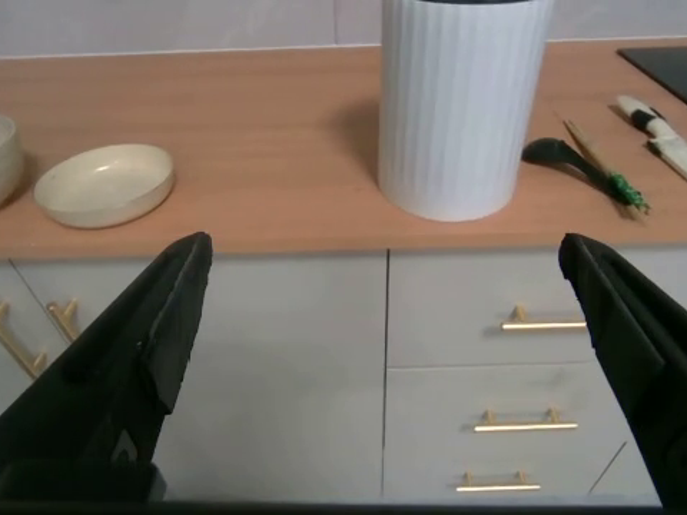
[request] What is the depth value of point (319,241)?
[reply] 46.2 centimeters from the camera.
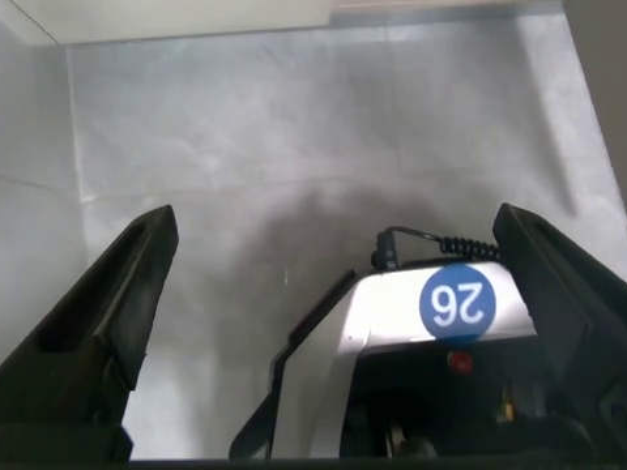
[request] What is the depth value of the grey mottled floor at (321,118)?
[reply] 75.8 centimeters from the camera.
